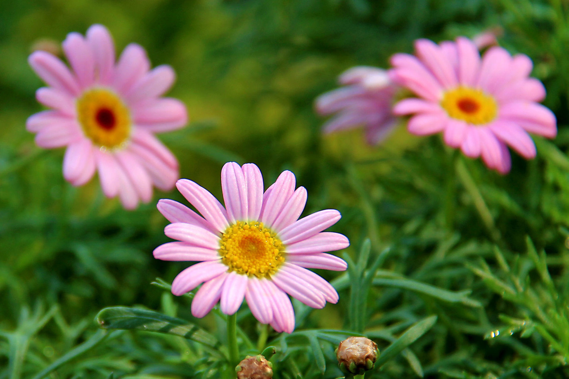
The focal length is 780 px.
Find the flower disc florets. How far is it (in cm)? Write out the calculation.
Position in the image: (251, 249)
Edge pixels: (221, 237), (283, 261)
Size in pixels = sqrt((283 - 221)^2 + (261 - 237)^2) = 66 px
Actual size: about 1.4 cm
Depth = focal length * actual size / size in pixels = 780 * 1.4 / 66 = 16.5 cm
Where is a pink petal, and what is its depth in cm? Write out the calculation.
Position in the image: (184, 252)
Edge pixels: (153, 251), (218, 254)
Size in pixels = sqrt((218 - 153)^2 + (254 - 251)^2) = 65 px
Actual size: about 1.3 cm
Depth = focal length * actual size / size in pixels = 780 * 1.3 / 65 = 15.6 cm
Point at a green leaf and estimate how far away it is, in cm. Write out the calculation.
Position in the image: (154, 324)
Edge pixels: (98, 312), (220, 343)
Size in pixels = sqrt((220 - 98)^2 + (343 - 312)^2) = 126 px
Actual size: about 2.6 cm
Depth = focal length * actual size / size in pixels = 780 * 2.6 / 126 = 16.1 cm
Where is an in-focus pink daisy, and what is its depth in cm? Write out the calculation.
Position in the image: (251, 247)
Edge pixels: (158, 210), (345, 269)
Size in pixels = sqrt((345 - 158)^2 + (269 - 210)^2) = 196 px
Actual size: about 4.0 cm
Depth = focal length * actual size / size in pixels = 780 * 4.0 / 196 = 15.9 cm
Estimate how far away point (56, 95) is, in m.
0.217
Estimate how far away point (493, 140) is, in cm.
21.2
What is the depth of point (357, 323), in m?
0.181
